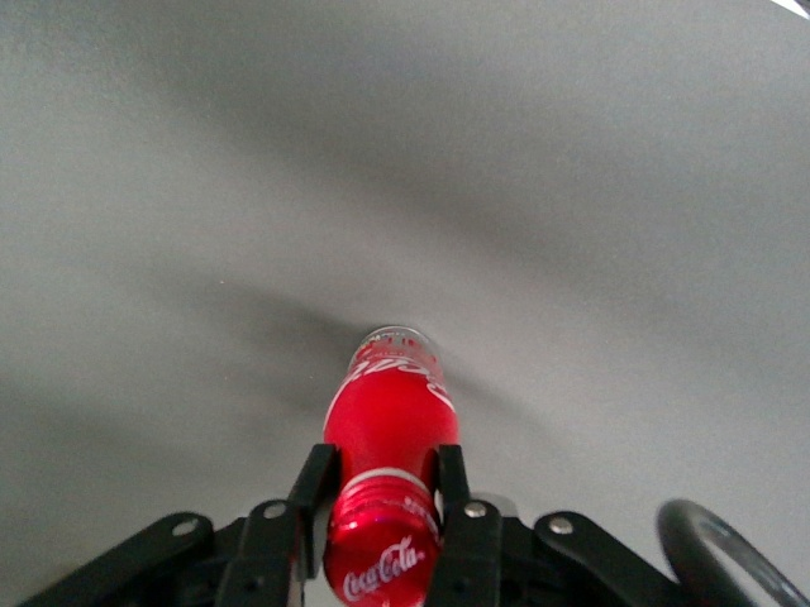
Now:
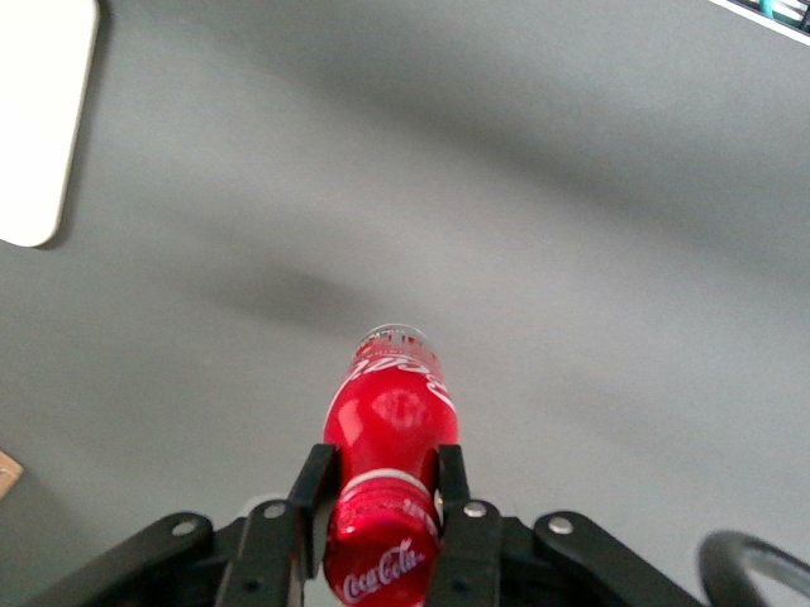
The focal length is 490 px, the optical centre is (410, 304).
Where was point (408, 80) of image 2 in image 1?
out of view
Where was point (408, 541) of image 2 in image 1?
moved
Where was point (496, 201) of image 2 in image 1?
[208, 176]
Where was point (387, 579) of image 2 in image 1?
moved
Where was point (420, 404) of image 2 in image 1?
moved
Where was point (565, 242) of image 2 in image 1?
[325, 251]
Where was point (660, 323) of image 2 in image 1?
[494, 399]
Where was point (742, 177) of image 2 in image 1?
[617, 159]
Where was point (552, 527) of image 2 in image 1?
on the gripper
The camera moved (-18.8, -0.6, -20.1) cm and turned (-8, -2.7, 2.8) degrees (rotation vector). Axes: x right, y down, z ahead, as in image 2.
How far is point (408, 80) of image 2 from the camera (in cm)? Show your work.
Same point in image 1: out of view, so can't triangulate
Depth by eye ≈ 44.5 cm
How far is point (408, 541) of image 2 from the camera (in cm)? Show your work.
Same point in image 1: it moved, so can't triangulate
Depth by eye ≈ 10.8 cm
